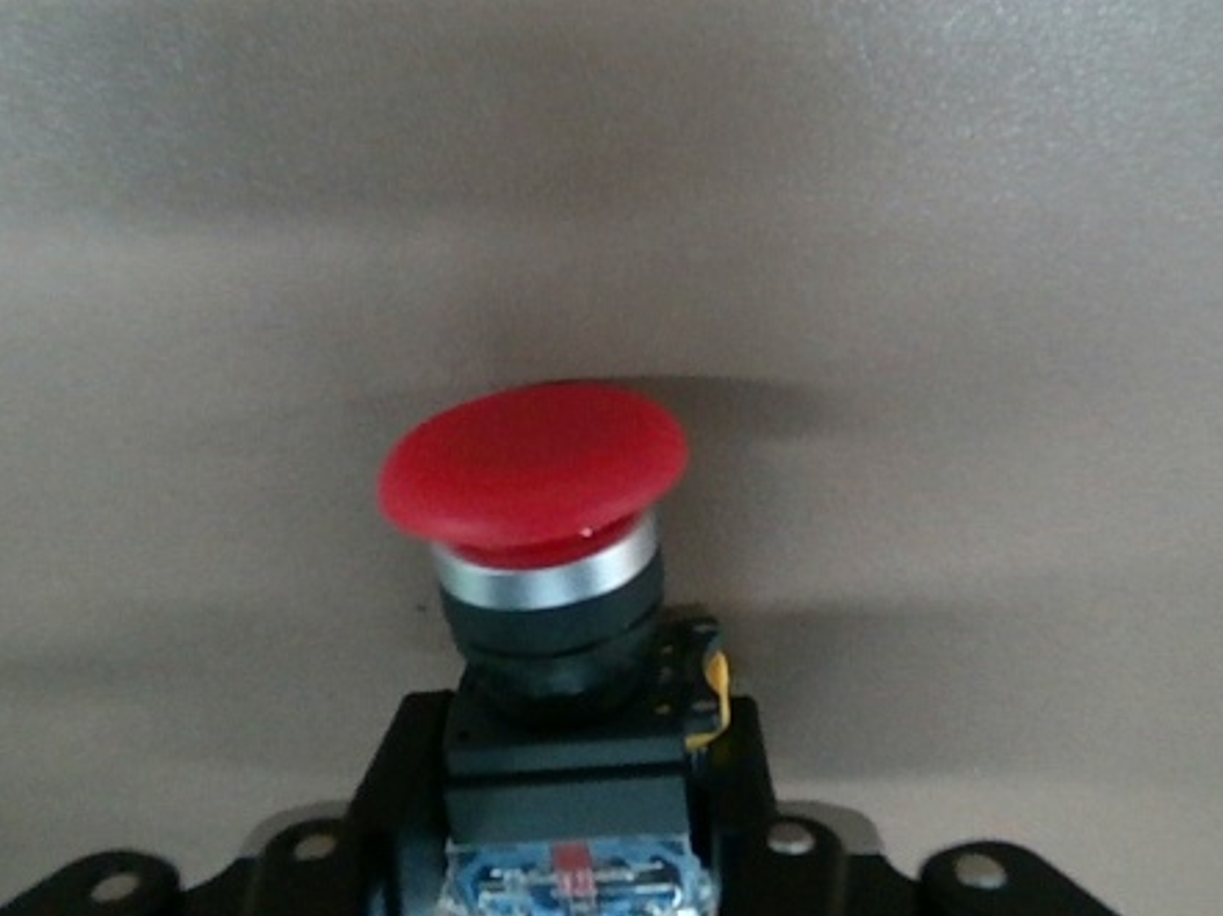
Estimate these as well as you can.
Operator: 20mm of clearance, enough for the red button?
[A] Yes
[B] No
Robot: B
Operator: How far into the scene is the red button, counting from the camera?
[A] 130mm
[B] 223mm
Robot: A
